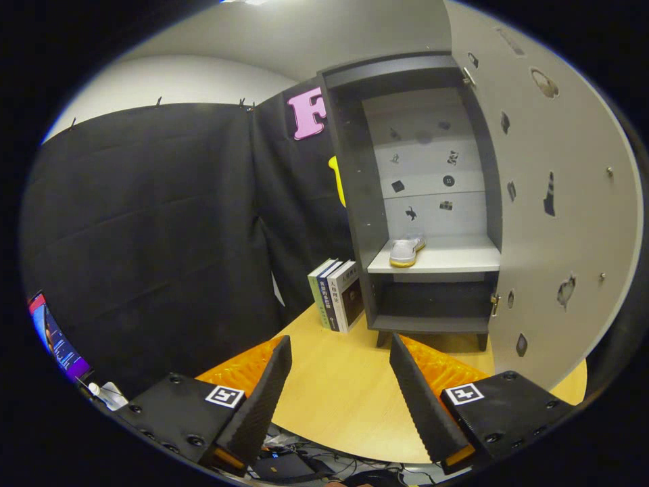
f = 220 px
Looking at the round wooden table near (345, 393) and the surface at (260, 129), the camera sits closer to the round wooden table near (345, 393).
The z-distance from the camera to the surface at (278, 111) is 35.2 inches.
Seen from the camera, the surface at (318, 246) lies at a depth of 41.9 inches.
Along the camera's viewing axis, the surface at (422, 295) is 25.3 inches out.
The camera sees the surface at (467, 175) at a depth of 22.3 inches.
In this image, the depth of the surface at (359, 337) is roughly 27.0 inches.
